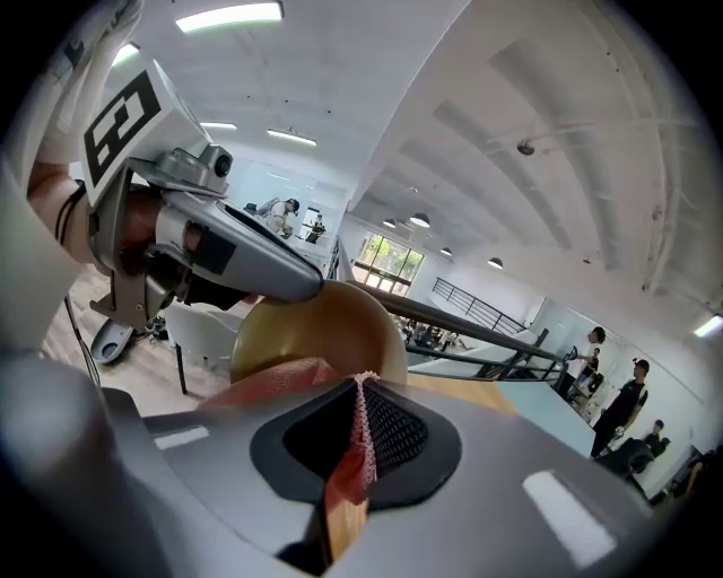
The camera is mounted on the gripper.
**Question:** Based on this photo, what's the distance between point (209, 369) and point (426, 166) in feet? Tell me briefly.
**Answer:** The distance from point (209, 369) to point (426, 166) is 18.1 ft.

**Question:** Based on this photo, what's the distance between point (490, 311) and point (421, 259) in feet? Tell me briefly.
**Answer:** The distance from point (490, 311) to point (421, 259) is 12.9 ft.

**Question:** Based on this photo, what's the distance between point (362, 142) and point (414, 276) in feet? Tell me briefly.
**Answer:** The distance from point (362, 142) to point (414, 276) is 20.3 ft.

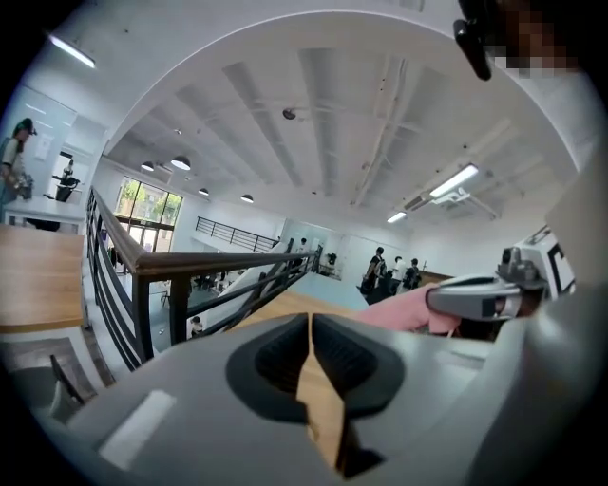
**Question:** Based on this photo, what's the distance between point (442, 244) and point (311, 370) in feet? Tell me briefly.
**Answer:** The distance from point (442, 244) to point (311, 370) is 17.5 ft.

**Question:** Based on this photo, what's the distance between point (271, 159) and point (372, 181) in feet? Tell me briefly.
**Answer:** The distance from point (271, 159) to point (372, 181) is 11.9 ft.

**Question:** Based on this photo, what's the distance between point (320, 144) and point (187, 233) in feet? Tell me briefly.
**Answer:** The distance from point (320, 144) to point (187, 233) is 26.5 ft.

